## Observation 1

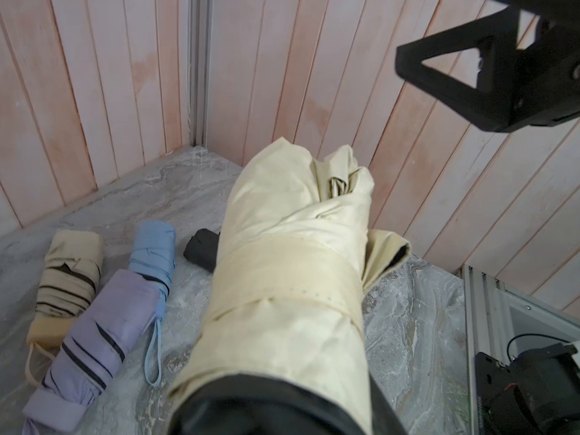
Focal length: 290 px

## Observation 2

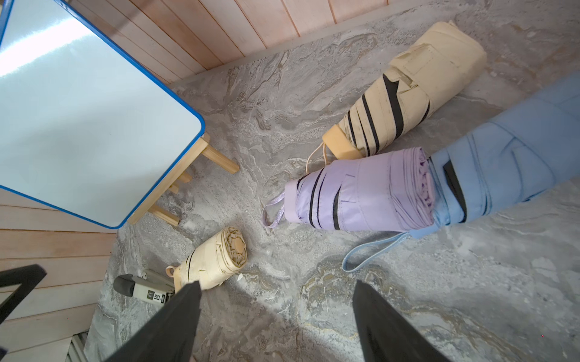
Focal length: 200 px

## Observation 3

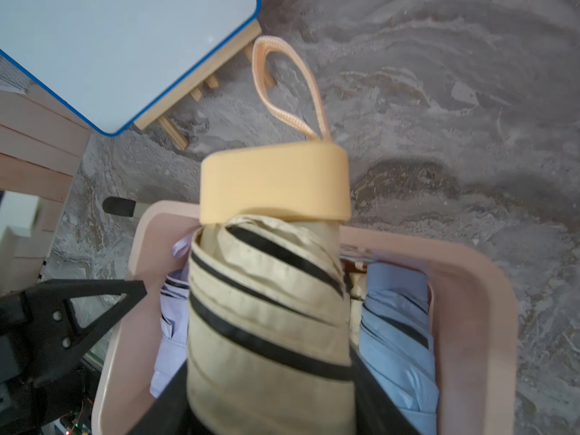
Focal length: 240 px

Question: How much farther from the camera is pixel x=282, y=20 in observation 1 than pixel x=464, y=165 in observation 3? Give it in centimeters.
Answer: 27

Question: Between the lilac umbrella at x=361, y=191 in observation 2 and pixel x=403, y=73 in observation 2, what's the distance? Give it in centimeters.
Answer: 12

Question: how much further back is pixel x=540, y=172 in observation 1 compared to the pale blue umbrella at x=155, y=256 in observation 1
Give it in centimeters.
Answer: 8

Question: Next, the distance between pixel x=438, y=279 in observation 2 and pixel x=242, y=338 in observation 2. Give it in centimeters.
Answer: 26

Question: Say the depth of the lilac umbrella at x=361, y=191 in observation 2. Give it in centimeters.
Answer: 18

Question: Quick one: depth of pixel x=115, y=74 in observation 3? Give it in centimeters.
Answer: 32

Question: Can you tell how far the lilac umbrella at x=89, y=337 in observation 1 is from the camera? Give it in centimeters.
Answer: 32

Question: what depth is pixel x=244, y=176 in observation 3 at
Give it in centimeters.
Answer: 7

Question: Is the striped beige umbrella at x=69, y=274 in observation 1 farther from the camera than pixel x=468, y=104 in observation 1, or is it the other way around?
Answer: striped beige umbrella at x=69, y=274 in observation 1

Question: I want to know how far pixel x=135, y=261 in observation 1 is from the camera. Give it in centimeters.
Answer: 42

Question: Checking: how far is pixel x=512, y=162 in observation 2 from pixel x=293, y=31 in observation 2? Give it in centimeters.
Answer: 36

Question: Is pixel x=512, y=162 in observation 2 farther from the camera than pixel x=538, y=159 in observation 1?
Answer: no

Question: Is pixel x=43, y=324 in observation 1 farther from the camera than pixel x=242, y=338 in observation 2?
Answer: yes

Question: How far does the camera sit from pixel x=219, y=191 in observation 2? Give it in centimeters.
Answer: 38

